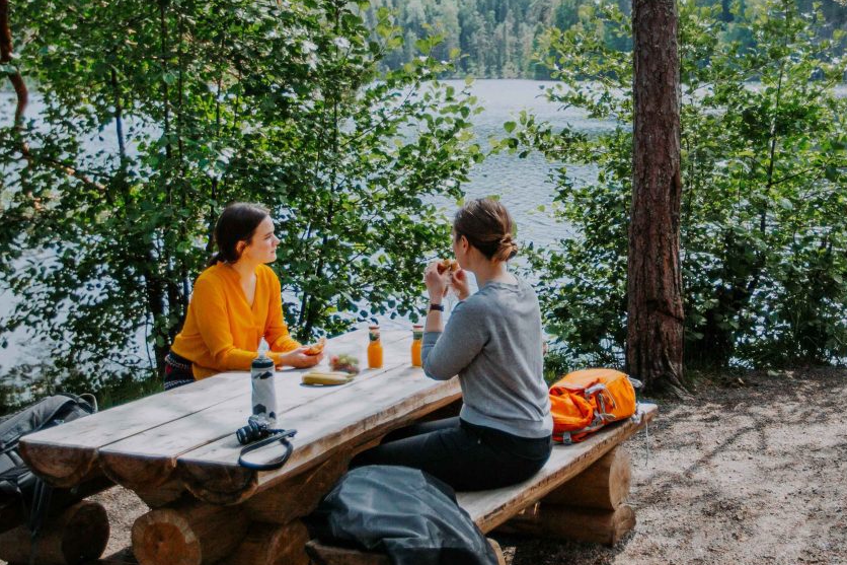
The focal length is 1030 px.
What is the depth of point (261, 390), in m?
3.645
